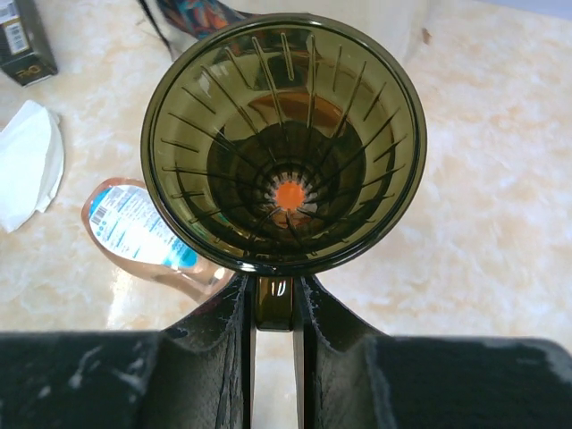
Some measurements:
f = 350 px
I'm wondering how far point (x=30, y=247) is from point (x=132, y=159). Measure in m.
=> 0.148 m
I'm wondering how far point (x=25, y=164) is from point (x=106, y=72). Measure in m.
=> 0.152 m
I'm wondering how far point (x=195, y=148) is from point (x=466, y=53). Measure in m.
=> 0.442 m
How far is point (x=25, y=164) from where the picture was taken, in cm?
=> 41.1 cm
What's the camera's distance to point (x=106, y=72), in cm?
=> 45.3 cm
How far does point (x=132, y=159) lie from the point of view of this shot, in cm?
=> 41.6 cm
